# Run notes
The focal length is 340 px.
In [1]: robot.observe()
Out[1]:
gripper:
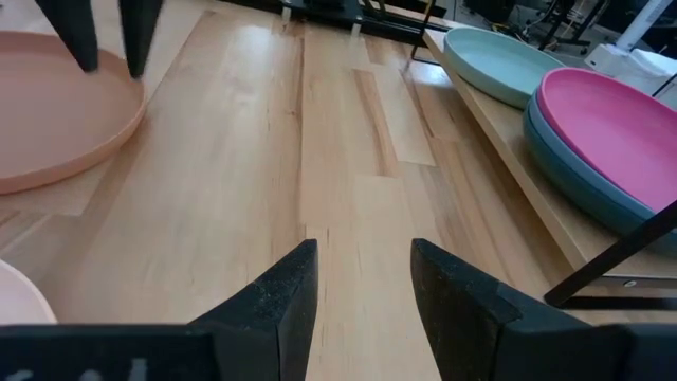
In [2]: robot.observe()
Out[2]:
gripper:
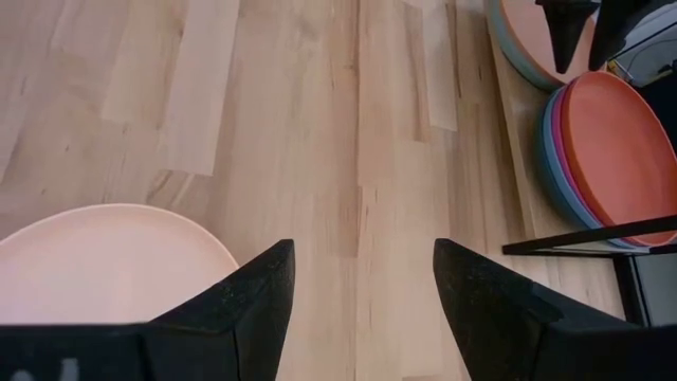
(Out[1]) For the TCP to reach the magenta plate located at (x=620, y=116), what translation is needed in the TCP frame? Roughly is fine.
right by 11 inches, up by 0 inches and forward by 10 inches
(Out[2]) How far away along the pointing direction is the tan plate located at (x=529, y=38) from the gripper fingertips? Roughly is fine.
14 inches
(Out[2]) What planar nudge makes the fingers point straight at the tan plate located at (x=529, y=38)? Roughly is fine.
right by 9 inches and up by 3 inches
